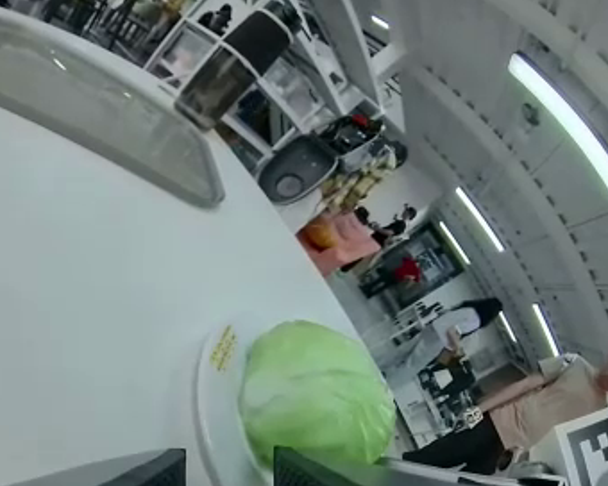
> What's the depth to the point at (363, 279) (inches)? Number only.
233.5
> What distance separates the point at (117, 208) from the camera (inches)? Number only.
6.0
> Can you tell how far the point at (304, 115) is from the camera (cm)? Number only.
249.5
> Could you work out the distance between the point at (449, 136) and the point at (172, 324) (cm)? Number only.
477.8
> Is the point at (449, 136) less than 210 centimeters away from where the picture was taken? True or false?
False
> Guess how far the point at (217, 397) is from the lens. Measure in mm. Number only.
109
